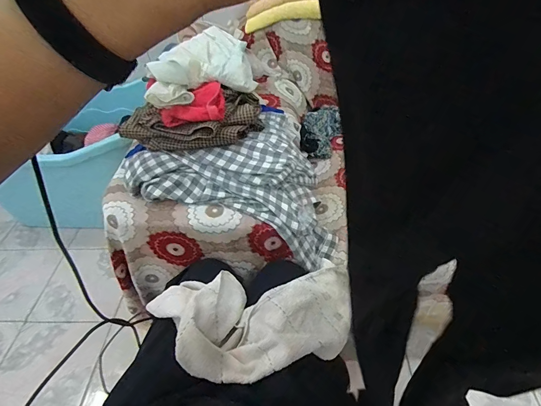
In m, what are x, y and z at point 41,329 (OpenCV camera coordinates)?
(-0.755, 0.417, 1.111)

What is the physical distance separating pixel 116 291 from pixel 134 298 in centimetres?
36.4

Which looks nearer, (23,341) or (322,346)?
(322,346)

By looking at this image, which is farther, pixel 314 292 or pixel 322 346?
pixel 314 292

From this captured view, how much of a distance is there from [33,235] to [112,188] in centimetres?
88.0

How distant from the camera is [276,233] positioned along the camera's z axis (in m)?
0.69

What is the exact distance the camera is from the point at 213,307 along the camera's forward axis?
1.873 feet

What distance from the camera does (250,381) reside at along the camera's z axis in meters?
0.51

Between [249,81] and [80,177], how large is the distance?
0.69 metres

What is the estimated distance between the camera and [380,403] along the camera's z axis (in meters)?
0.58

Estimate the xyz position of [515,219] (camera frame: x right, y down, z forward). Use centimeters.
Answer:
(31.9, 2.1, 43.9)

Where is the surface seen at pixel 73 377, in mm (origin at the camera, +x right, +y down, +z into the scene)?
(-579, 513, 990)

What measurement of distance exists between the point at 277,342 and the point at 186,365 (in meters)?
0.14

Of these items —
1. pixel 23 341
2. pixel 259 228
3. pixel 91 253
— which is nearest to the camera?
pixel 259 228

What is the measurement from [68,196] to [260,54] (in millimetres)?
821

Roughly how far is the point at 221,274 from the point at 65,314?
80.5cm

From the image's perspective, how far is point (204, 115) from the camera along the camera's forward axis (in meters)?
0.72

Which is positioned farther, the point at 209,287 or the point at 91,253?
the point at 91,253

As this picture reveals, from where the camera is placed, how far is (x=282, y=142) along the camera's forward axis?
791 millimetres

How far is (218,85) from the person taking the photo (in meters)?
0.76

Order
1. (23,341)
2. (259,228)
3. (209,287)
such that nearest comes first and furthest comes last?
(209,287), (259,228), (23,341)

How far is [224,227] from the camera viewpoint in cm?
69.3

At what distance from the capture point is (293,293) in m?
0.60
